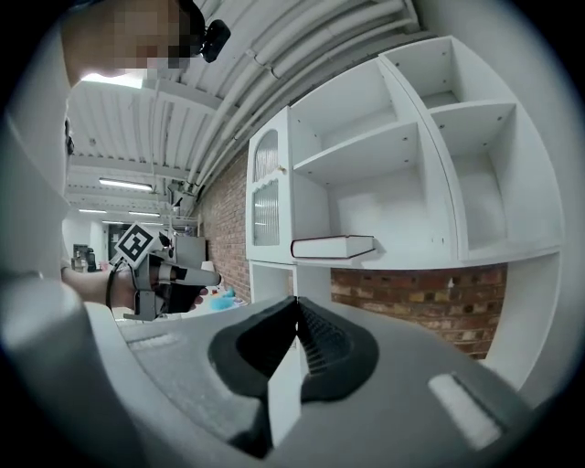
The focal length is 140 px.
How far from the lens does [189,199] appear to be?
2.864 meters

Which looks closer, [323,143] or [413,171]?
[413,171]

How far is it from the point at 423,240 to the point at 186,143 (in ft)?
9.248

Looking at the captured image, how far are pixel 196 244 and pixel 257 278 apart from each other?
2.058 meters

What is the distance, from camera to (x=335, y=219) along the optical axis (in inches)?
23.78

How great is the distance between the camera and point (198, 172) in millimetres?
2057

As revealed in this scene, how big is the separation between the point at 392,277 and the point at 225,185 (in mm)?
2025

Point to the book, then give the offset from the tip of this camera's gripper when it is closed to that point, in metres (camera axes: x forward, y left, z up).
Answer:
(332, 246), offset (0.211, -0.092, 0.017)

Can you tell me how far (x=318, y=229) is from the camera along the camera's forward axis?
1.769 ft

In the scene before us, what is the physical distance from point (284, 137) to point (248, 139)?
1259 millimetres

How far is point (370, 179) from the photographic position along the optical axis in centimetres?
50.1

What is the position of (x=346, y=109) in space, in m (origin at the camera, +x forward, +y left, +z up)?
(0.470, -0.222, 0.534)

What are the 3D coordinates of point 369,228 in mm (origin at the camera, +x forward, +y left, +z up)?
(503, -287, 9)

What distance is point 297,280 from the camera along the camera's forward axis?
1.386 ft

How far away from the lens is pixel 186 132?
4.510 ft

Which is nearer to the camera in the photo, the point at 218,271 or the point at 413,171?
the point at 413,171

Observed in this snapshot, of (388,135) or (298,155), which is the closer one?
(388,135)

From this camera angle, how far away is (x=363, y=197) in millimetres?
523
